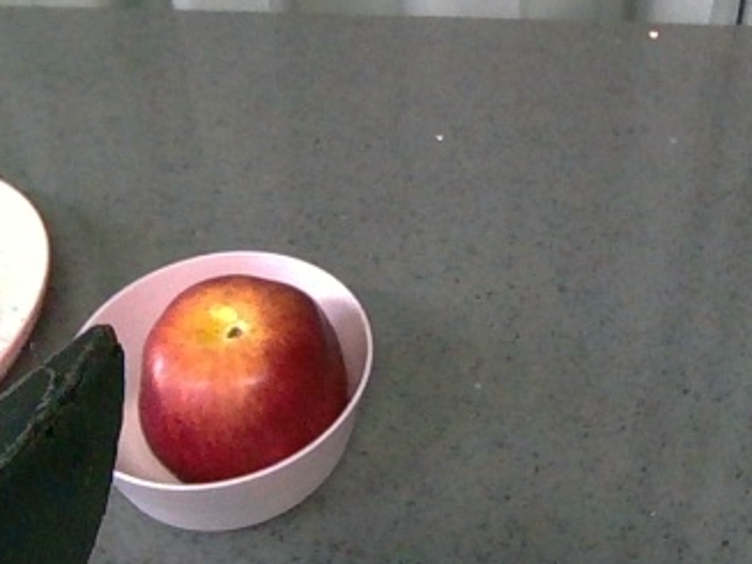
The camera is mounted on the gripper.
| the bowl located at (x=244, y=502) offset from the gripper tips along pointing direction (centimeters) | 15.2 |
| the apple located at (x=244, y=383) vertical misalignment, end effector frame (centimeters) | down 17.4 |
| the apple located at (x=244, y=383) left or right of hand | left |
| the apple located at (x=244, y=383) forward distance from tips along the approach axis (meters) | 0.171 |
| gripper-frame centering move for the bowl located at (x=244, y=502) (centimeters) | left 7.6 and down 21.5 |
